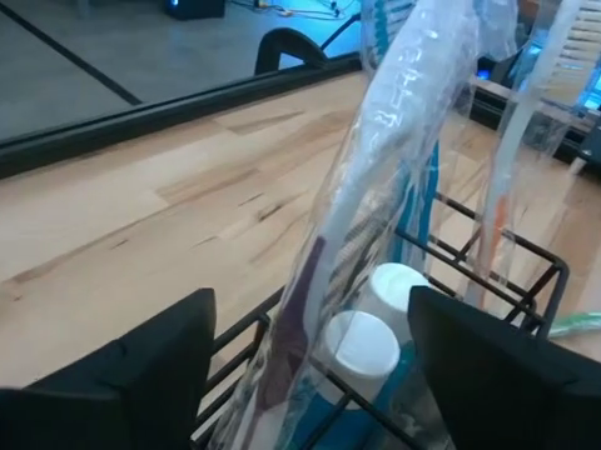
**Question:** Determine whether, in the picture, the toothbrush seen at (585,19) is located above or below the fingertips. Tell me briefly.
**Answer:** In the picture, the toothbrush seen at (585,19) is above the fingertips.

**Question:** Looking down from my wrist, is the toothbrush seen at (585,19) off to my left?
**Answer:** no

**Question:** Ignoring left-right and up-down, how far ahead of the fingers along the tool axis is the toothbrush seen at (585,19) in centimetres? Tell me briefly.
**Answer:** Still 3.9 cm.

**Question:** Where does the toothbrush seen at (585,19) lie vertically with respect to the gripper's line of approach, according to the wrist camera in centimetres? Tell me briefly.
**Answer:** Roughly 7.4 cm up.

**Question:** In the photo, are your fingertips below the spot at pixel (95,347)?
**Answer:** No.

